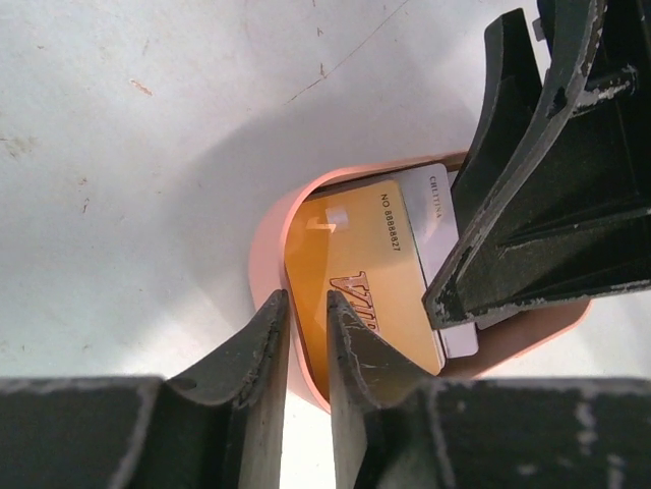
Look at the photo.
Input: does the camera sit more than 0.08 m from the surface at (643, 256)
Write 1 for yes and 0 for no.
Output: 1
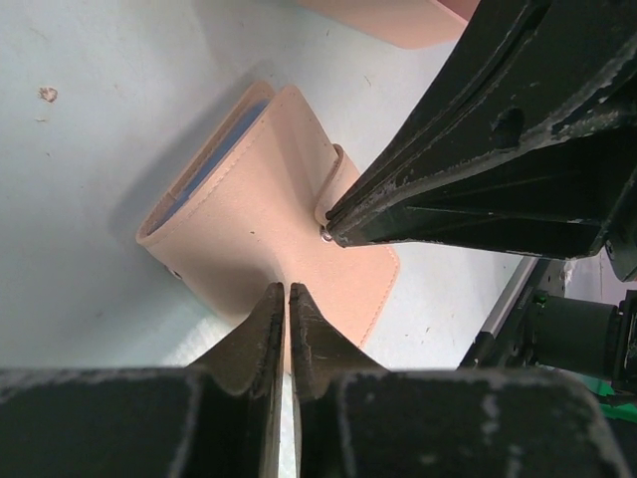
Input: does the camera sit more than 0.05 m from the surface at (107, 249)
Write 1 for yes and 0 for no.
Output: 1
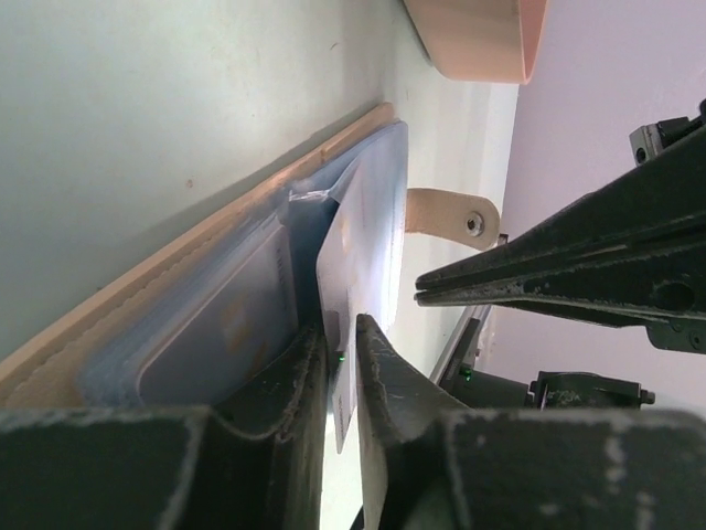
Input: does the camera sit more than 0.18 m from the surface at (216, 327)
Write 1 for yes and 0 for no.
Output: 0
